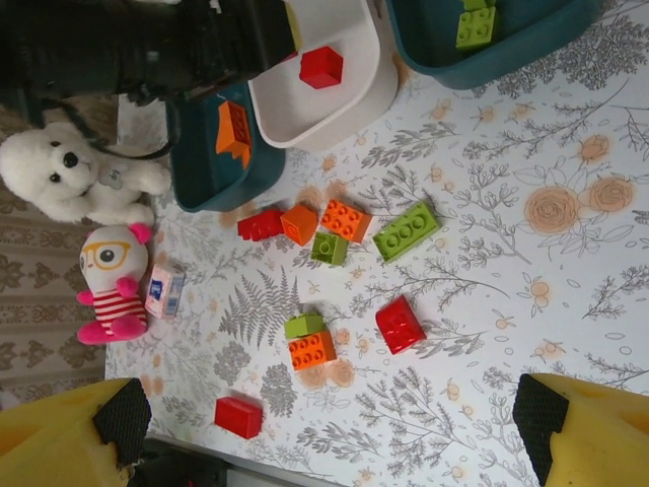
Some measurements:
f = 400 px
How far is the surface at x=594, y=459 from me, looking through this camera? 6.9 centimetres
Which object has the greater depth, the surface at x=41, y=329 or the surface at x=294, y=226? the surface at x=41, y=329
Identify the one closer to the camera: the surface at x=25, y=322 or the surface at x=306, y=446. the surface at x=306, y=446
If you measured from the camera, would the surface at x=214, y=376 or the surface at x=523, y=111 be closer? the surface at x=523, y=111
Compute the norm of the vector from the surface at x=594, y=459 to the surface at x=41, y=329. 87.7 centimetres
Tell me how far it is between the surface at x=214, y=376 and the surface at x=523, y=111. 49.0 centimetres
